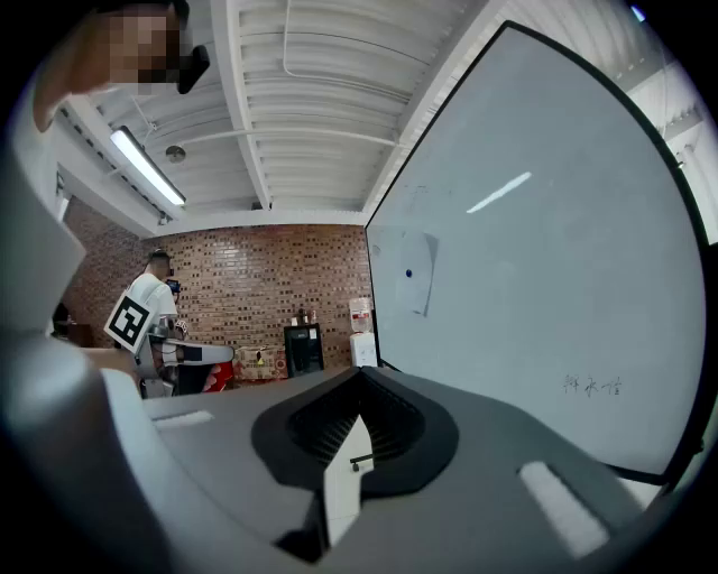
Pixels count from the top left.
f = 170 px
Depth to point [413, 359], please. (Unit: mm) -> It's 647 mm away.
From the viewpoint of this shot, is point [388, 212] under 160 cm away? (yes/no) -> yes
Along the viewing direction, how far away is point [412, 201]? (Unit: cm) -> It's 56.8 cm away.
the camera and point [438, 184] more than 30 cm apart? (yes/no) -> yes
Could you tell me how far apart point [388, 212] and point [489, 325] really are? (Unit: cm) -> The distance is about 63.4 cm.
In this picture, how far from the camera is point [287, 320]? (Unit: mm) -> I'd estimate 1980 mm.
